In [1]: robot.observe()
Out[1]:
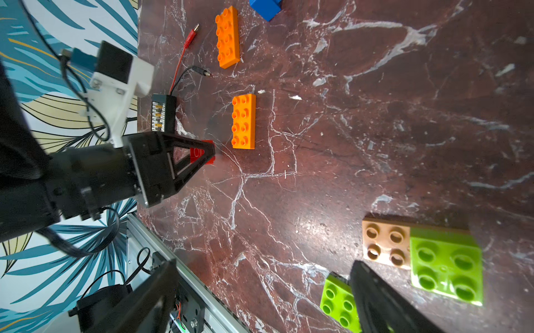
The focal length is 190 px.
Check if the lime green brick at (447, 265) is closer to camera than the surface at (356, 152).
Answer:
yes
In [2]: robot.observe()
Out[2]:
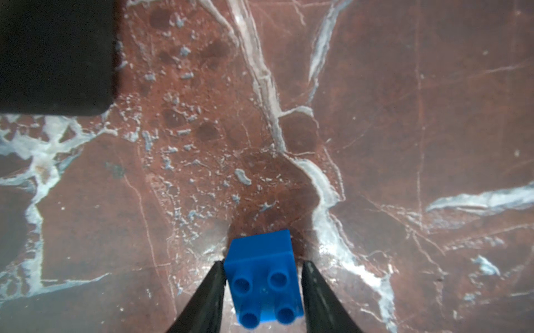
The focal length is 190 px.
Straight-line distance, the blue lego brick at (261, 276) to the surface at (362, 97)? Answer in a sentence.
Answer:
My estimate is 9.0 cm.
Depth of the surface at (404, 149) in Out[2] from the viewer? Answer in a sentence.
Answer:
The depth is 9.1 cm.
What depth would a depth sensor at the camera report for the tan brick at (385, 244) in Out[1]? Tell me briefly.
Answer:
About 14.9 cm from the camera.
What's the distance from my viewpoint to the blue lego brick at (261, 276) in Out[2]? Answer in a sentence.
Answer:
I'd say 8.4 cm.
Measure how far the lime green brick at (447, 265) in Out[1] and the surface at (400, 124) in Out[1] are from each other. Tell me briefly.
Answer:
Roughly 9.2 cm in a straight line.
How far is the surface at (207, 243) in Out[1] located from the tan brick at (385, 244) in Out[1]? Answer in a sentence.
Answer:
It comes to 26.5 cm.
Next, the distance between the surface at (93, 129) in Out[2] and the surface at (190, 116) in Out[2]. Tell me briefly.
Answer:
About 5.3 cm.
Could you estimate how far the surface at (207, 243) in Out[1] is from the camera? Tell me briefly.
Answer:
Close to 32.0 cm.
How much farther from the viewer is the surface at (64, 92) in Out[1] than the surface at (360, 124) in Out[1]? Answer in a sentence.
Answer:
The surface at (64, 92) in Out[1] sits 27.1 cm further back.
